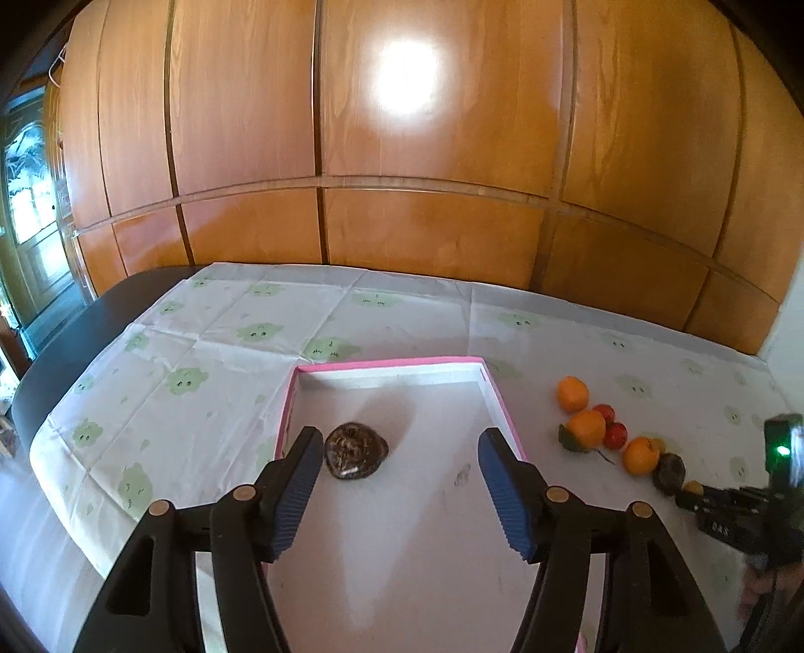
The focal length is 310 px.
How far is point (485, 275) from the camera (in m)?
0.51
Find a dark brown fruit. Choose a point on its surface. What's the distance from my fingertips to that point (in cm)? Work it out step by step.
Where the fingertips would meet: pixel (399, 430), depth ~ 13.1 cm
Dark brown fruit: pixel (356, 450), depth ~ 22.3 cm
Ahead = object depth - fingertip depth = 22.3 - 13.1 = 9.2 cm
Right of the fingertips ~ -3.3 cm
Down from the fingertips ~ 4.1 cm
Distance = sqrt(ahead**2 + right**2 + down**2) = sqrt(9.2**2 + (-3.3)**2 + 4.1**2) = 10.6 cm
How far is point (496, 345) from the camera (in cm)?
37.1
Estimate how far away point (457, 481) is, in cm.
22.9
